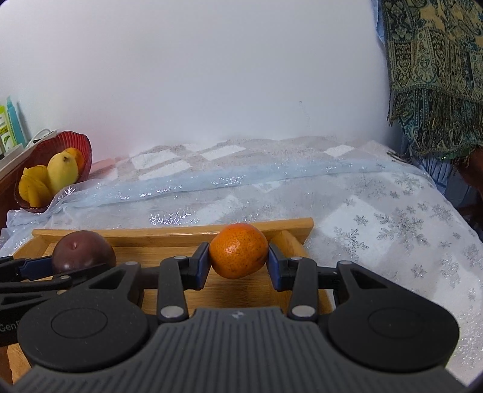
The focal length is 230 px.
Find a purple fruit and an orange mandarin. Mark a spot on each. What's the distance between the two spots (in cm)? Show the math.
Purple fruit: at (81, 251), depth ≈ 14.3 cm
Orange mandarin: at (238, 254), depth ≈ 12.0 cm
Gap across the image ≈ 12.6 cm
Depth gap = 14.3 − 12.0 = 2.3 cm
Straight-line distance = √(gap across the image² + depth gap²) = √(12.6² + 2.3²) = 12.8 cm
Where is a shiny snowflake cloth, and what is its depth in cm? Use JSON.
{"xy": [392, 218], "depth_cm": 22.2}
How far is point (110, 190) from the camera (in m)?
0.32
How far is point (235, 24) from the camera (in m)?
0.38
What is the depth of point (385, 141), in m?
0.51
